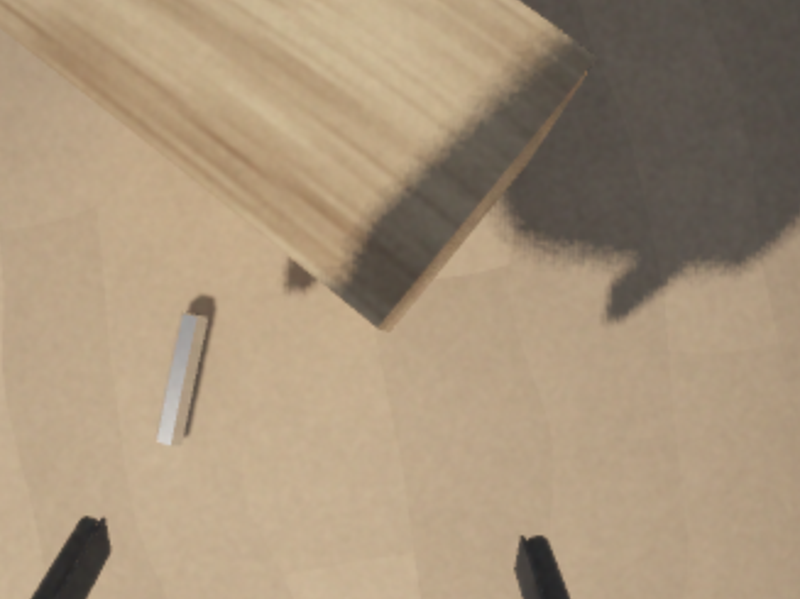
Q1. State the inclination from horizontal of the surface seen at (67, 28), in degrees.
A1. Roughly 0 degrees.

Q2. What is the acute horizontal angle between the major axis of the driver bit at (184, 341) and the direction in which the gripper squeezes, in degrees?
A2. Roughly 79 degrees.

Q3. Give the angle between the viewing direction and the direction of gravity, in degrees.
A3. Roughly 3 degrees.

